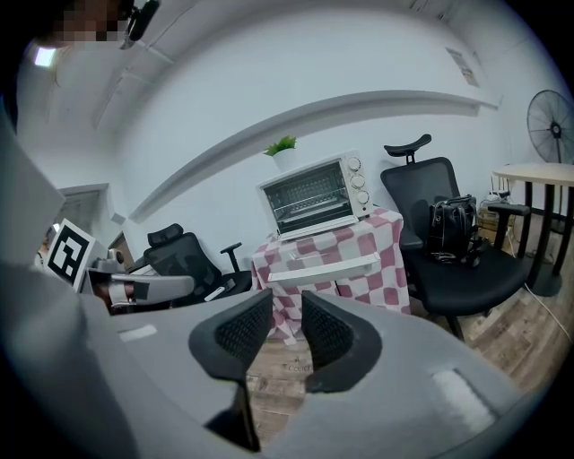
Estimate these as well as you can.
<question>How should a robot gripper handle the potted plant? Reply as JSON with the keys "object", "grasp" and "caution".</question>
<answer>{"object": "potted plant", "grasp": "hold the pot gently by its sides and keep it upright", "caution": "avoid squeezing or pulling the leaves"}</answer>
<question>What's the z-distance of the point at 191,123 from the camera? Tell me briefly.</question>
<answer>0.841 meters or so.</answer>
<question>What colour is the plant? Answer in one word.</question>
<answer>Green</answer>
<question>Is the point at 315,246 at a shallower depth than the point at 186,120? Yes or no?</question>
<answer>Yes.</answer>
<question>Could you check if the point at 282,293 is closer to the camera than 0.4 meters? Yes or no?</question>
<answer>No.</answer>
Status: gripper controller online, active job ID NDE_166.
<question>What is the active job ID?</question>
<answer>The active job ID is NDE_166.</answer>
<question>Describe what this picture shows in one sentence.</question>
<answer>A wide-angle view past a gripper's dark jaws shows a white-walled room with a toaster oven on a checkered cloth, a potted plant, black office chairs and a fan.</answer>
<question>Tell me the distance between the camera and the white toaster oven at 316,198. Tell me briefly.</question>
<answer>Close to 0.722 meters.</answer>
